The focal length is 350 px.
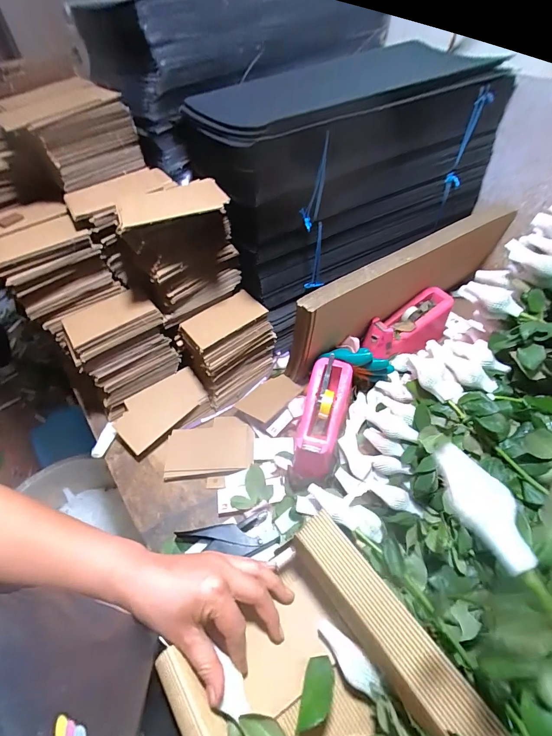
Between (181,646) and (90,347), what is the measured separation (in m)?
0.439

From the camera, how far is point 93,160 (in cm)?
56.5

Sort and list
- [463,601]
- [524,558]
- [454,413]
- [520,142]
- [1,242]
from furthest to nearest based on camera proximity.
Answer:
[520,142] > [1,242] > [454,413] > [463,601] > [524,558]

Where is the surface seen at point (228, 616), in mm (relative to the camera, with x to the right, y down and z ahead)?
(-45, 232, 324)

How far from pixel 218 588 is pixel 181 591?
0.111ft

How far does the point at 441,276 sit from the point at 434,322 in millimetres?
108

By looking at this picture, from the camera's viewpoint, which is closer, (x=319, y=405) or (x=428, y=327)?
(x=319, y=405)

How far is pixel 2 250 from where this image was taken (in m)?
0.552

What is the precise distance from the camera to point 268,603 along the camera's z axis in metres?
0.353

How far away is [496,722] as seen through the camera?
0.260 meters

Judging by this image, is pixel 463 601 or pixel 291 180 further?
pixel 291 180

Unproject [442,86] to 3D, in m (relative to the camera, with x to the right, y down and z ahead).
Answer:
(0.234, -0.396, 0.487)

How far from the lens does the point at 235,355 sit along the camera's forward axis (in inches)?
25.06

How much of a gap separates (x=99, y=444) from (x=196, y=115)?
585 mm

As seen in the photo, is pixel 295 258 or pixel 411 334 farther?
pixel 411 334

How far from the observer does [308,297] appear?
1.786 feet

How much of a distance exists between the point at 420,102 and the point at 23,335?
2.295 meters

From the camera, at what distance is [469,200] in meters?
0.723

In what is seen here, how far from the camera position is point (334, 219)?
578 mm

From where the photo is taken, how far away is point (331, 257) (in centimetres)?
64.3

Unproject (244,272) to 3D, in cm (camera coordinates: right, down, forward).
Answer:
(-5.8, -17.3, 62.9)

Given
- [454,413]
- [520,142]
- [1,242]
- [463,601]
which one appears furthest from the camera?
[520,142]

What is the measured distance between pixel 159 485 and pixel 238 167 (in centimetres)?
52.4
